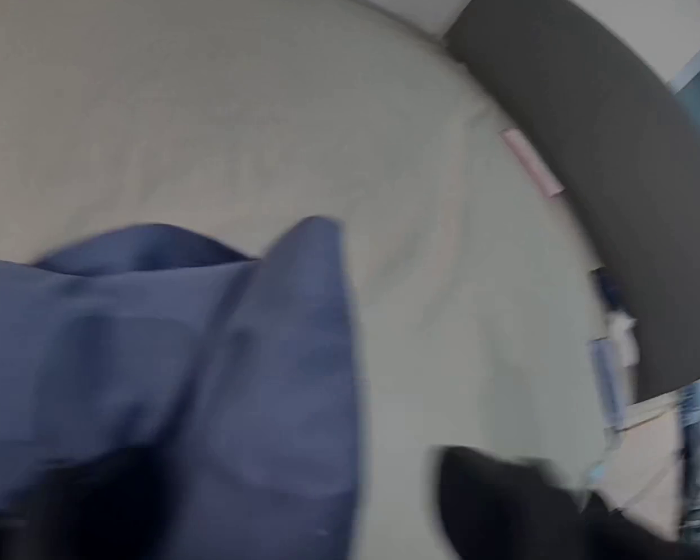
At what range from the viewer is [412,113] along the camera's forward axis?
0.415m

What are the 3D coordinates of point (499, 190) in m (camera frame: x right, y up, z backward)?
(0.236, 0.141, -0.461)

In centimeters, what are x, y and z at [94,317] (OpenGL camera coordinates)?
(-7.4, -1.0, -7.2)

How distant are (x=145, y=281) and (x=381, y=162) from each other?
0.261m

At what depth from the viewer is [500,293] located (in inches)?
12.59

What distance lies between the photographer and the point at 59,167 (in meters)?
0.130

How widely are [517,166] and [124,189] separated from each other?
708 millimetres

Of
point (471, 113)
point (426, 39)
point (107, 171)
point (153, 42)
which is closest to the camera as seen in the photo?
point (107, 171)

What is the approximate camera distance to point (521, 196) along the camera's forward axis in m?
0.522

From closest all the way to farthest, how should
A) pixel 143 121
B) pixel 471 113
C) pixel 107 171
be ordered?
pixel 107 171, pixel 143 121, pixel 471 113

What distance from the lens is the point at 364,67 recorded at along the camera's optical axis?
42.6 centimetres

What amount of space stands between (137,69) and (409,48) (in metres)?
0.733

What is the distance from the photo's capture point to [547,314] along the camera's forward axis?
0.381 m

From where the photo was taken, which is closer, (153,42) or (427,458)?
(427,458)

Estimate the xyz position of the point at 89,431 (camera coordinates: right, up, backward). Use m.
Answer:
(-0.068, -0.040, -0.058)

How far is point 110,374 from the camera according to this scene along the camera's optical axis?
69 mm

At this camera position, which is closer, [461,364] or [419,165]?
[461,364]

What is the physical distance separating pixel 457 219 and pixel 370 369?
21.2cm

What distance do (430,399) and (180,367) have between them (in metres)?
0.173

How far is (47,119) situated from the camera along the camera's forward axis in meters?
0.135

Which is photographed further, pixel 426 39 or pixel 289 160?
pixel 426 39

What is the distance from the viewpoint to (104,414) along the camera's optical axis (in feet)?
0.206

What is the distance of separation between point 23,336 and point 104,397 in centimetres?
3.3
